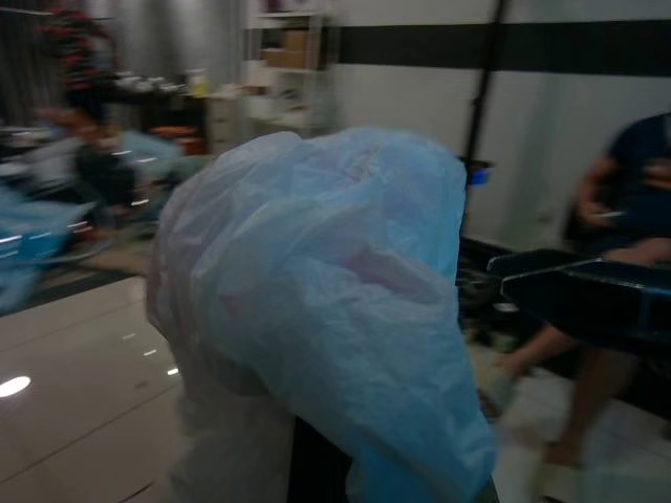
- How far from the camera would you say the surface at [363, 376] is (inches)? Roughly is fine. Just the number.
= 4
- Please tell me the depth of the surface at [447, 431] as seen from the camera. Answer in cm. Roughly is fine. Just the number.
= 10
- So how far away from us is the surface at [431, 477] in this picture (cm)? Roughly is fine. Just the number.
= 10
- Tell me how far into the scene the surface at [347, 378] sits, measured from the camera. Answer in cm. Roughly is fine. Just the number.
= 10
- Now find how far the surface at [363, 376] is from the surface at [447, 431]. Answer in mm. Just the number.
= 24
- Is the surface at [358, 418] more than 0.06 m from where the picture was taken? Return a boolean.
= true
